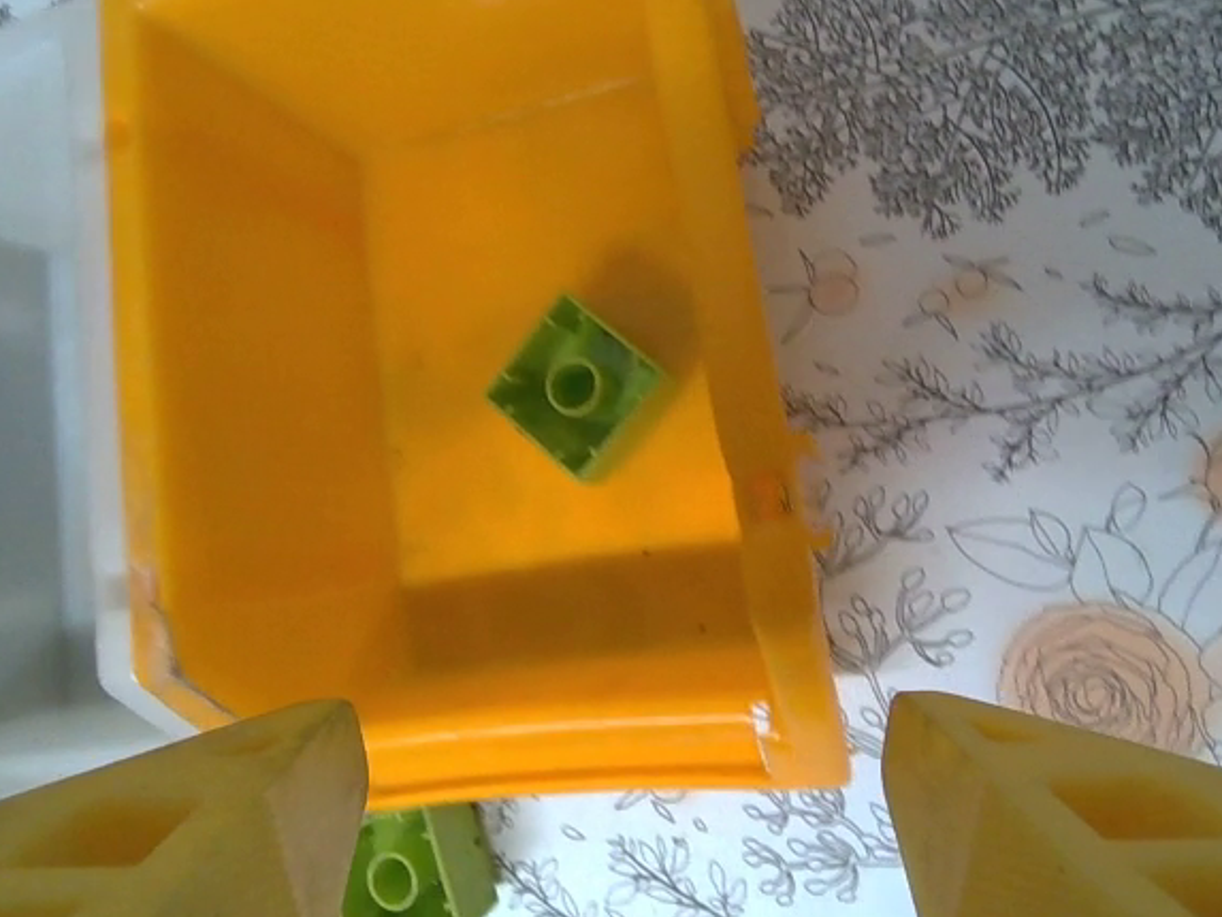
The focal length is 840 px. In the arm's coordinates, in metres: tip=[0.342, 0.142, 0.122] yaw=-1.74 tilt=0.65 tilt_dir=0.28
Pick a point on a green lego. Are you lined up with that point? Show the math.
Green lego: pixel (576, 384)
Where the gripper would land if it went straight down: (739, 645)
Gap right in the image ≈ -0.037 m
Gap up in the image ≈ 0.056 m
Image right, in the arm's axes = (cos(yaw), sin(yaw)) = (cos(-1.74), sin(-1.74)) = (-0.168, -0.986)
Image up, in the arm's axes = (-sin(yaw), cos(yaw)) = (0.986, -0.168)
Move = gap right · image right + gap up · image up = -0.037 · (-0.168, -0.986) + 0.056 · (0.986, -0.168) = (0.061, 0.027) m
New position = tip + move = (0.342, 0.142) + (0.061, 0.027) = (0.403, 0.169) m
Distance to move = √(0.061² + 0.027²) = 0.067 m
Lined up (within 0.02 m)? 0.067 ≥ 0.02, so no
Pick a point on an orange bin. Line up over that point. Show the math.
Orange bin: pixel (406, 124)
Where the gripper would land if it went straight down: (739, 645)
Gap right in the image ≈ -0.085 m
Gap up in the image ≈ 0.130 m
Image right, in the arm's axes = (cos(yaw), sin(yaw)) = (cos(-1.74), sin(-1.74)) = (-0.168, -0.986)
Image up, in the arm's axes = (-sin(yaw), cos(yaw)) = (0.986, -0.168)
Move = gap right · image right + gap up · image up = -0.085 · (-0.168, -0.986) + 0.130 · (0.986, -0.168) = (0.142, 0.062) m
New position = tip + move = (0.342, 0.142) + (0.142, 0.062) = (0.484, 0.204) m
Distance to move = √(0.142² + 0.062²) = 0.155 m
Lined up before moving (within 0.02 m)? 0.155 ≥ 0.02, so no
